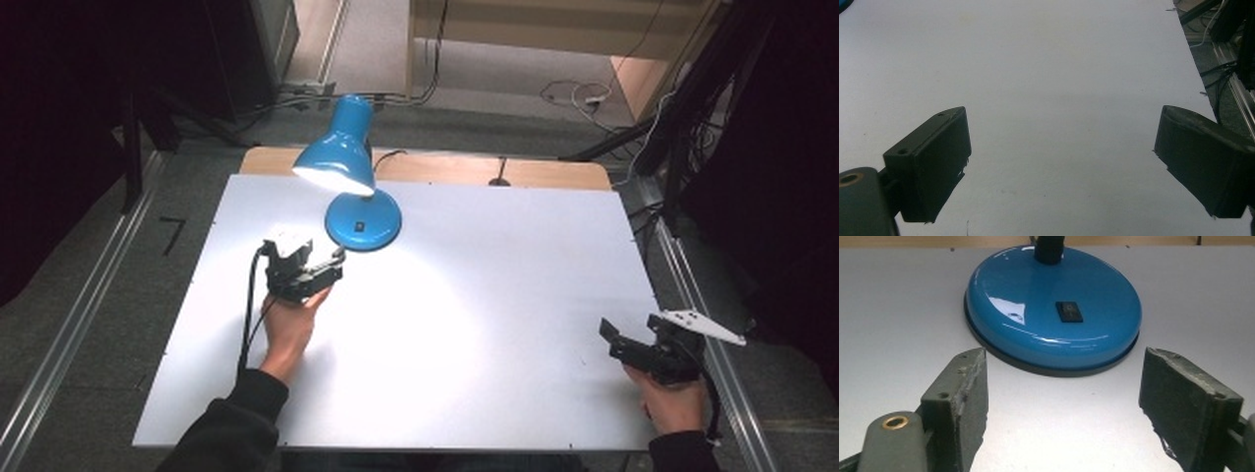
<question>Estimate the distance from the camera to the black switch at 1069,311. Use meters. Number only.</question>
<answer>0.200</answer>
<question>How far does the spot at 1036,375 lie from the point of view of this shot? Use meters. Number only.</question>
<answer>0.192</answer>
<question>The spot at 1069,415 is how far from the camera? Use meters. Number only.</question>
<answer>0.175</answer>
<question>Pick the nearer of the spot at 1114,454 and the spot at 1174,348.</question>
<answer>spot at 1114,454</answer>
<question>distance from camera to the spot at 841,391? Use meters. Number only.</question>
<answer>0.161</answer>
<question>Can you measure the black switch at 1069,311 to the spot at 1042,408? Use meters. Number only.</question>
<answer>0.070</answer>
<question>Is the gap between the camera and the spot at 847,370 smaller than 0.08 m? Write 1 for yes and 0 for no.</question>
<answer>0</answer>
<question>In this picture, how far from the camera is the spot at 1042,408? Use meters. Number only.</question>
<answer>0.175</answer>
